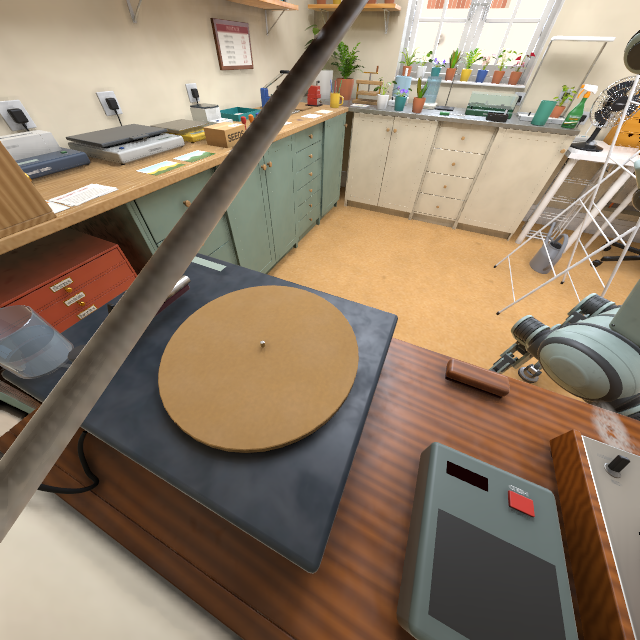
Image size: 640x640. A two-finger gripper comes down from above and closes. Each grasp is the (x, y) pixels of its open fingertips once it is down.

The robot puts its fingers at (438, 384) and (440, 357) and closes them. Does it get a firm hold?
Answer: No

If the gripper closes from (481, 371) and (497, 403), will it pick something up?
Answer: Yes

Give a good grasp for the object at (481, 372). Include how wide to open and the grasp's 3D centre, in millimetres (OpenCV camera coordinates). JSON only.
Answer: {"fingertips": [[471, 362], [475, 400]], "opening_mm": 85, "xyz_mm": [295, 116, 479]}

